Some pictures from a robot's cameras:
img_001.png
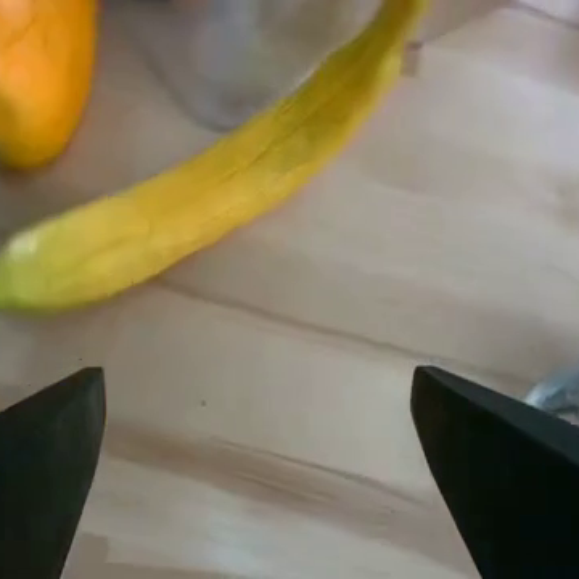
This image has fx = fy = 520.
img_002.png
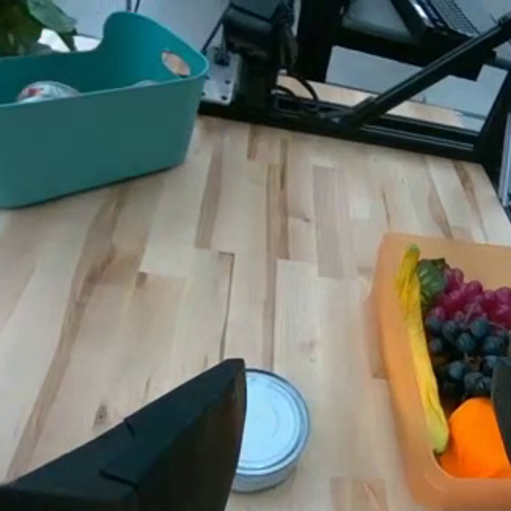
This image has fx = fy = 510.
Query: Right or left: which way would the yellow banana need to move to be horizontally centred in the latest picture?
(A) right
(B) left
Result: (B)
